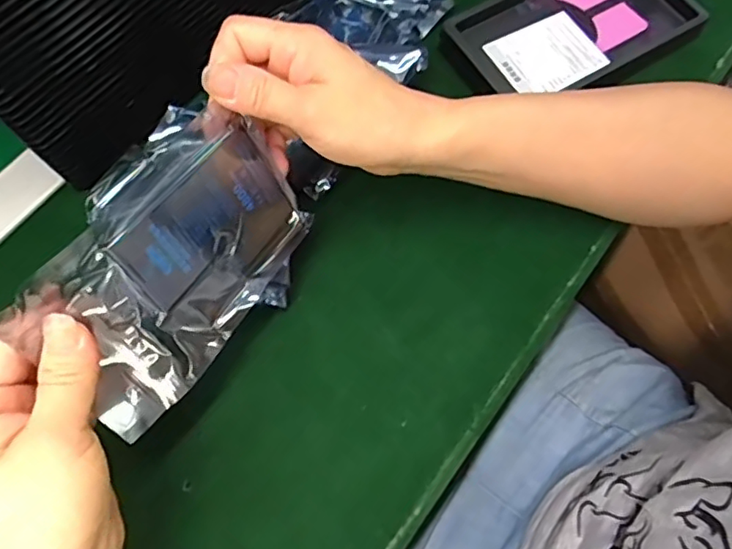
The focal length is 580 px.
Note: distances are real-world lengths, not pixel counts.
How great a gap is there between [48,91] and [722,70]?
42.8 centimetres

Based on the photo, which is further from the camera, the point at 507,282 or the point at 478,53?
the point at 478,53

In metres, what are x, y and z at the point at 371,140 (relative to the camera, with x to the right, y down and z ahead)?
(0.003, -0.064, 0.275)

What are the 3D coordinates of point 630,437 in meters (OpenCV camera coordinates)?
(0.216, 0.132, 0.482)

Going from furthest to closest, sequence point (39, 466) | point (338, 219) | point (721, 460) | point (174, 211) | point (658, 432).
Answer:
point (658, 432) > point (338, 219) > point (721, 460) > point (174, 211) > point (39, 466)

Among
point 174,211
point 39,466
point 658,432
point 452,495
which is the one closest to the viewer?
point 39,466

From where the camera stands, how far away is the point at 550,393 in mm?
560

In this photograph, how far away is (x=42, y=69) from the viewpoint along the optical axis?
310 mm

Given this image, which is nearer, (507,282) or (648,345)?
(507,282)

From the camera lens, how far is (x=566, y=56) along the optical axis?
0.384 m

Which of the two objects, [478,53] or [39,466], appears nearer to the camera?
[39,466]

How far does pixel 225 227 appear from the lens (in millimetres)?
291

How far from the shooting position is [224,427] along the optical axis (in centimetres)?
32.7

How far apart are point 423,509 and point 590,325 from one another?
1.170 feet

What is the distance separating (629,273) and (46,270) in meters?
0.579

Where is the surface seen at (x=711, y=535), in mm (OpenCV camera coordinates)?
(160, 120, 276)

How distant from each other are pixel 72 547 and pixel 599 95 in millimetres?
321

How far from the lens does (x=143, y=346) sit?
10.79 inches

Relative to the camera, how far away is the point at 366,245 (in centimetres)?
35.6

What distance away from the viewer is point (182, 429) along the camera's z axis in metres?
0.328

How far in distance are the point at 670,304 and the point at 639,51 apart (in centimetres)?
30.1

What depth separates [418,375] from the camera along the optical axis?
329 mm

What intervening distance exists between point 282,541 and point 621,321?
20.00 inches
